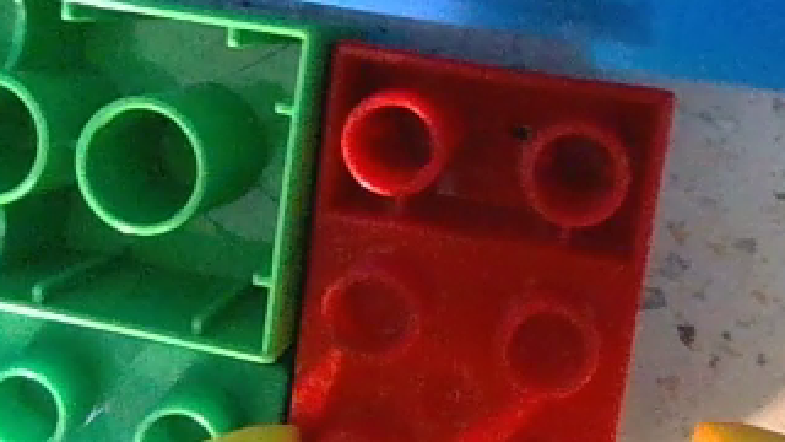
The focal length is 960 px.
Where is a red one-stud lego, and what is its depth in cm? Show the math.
Location: (486, 195)
Endpoints: (298, 353), (619, 402)
Apparent size = sqrt((619 - 298)**2 + (402 - 353)**2) = 325 px
Real size ~ 3.1 cm
Depth = focal length * real size / apparent size = 960 * 3.1 / 325 = 9.2 cm
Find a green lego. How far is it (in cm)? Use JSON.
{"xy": [40, 151], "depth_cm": 8.9}
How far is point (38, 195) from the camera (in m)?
0.098
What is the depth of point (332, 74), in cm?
9.0
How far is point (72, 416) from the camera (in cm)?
9.1
